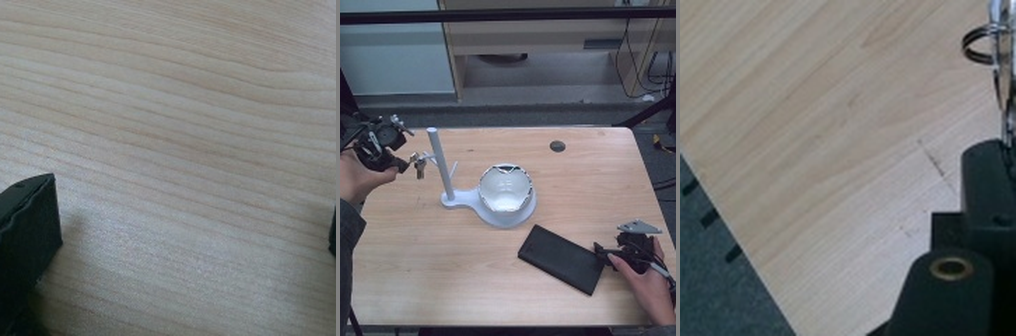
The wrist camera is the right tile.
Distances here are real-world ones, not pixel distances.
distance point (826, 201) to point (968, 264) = 30cm
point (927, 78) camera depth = 35cm
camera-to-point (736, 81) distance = 41cm
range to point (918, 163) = 35cm
